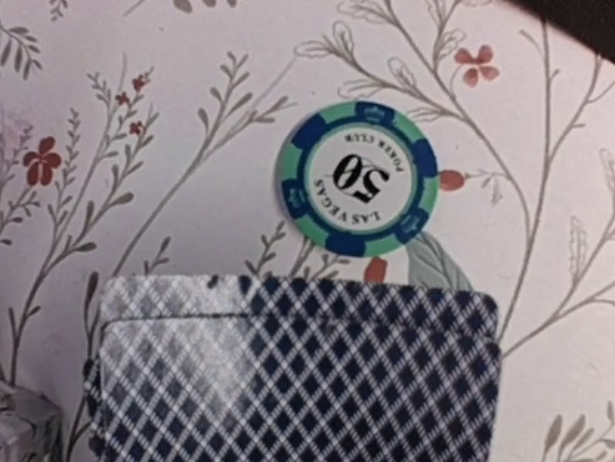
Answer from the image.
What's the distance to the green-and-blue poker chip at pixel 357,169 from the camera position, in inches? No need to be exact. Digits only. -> 5
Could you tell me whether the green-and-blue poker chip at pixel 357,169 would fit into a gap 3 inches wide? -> Yes
